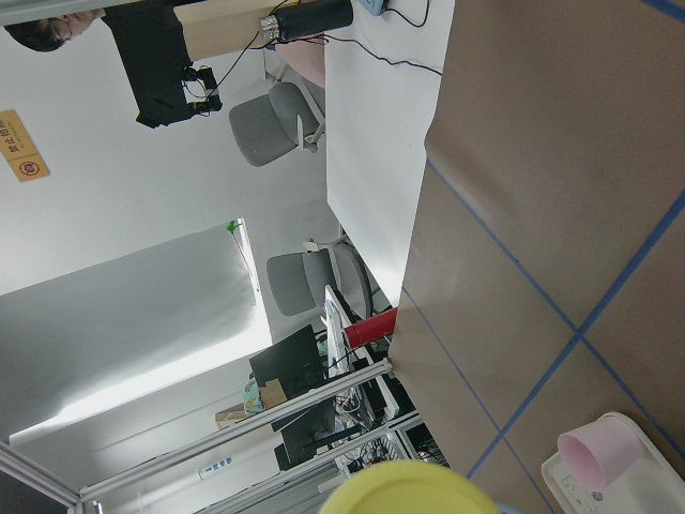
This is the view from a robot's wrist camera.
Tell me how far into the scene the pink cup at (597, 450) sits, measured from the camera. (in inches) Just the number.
23.6
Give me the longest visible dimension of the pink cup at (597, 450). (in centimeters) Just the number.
9.6
